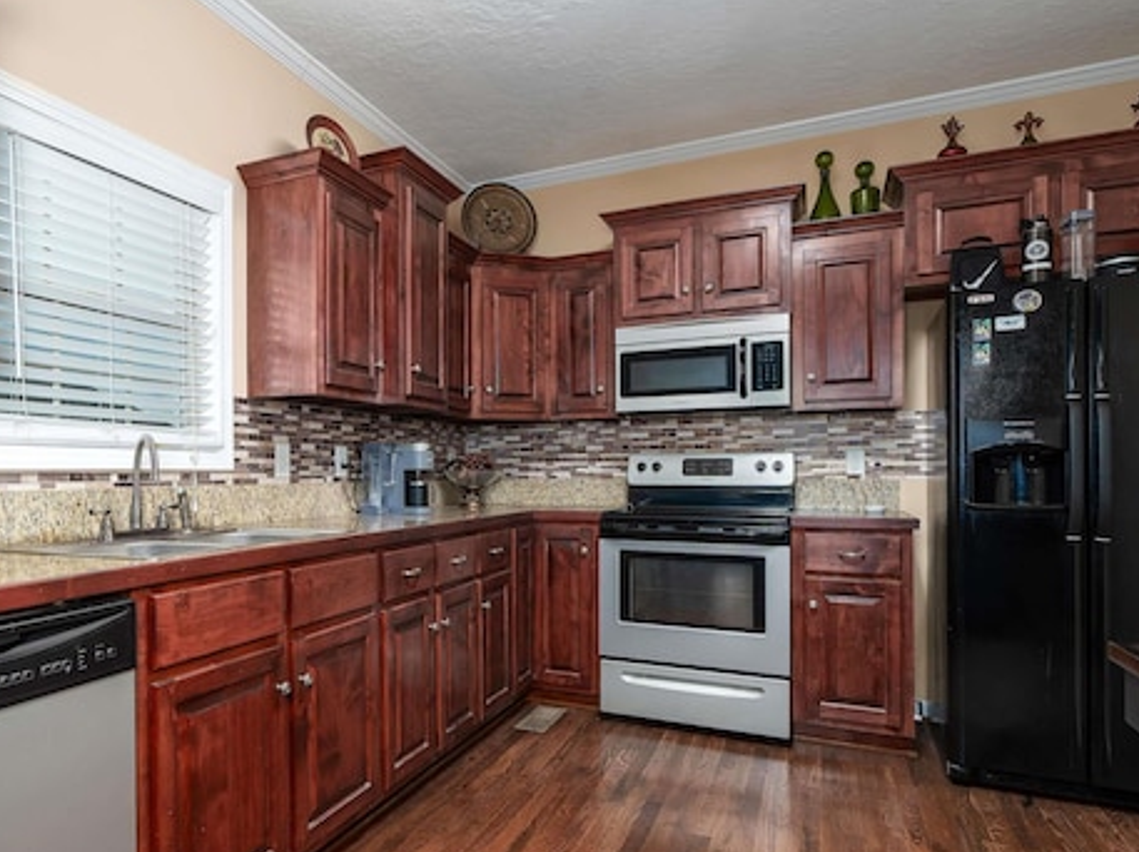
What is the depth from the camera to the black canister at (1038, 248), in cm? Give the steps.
Edges: (1036, 215), (1037, 281)
Real size across the line of sight ≈ 23.7 cm
Size in pixels = sqrt((1037 - 1036)^2 + (281 - 215)^2) = 66 px
Focal length ≈ 700 px
Depth = focal length * real size / size in pixels = 700 * 23.7 / 66 = 251.4 cm
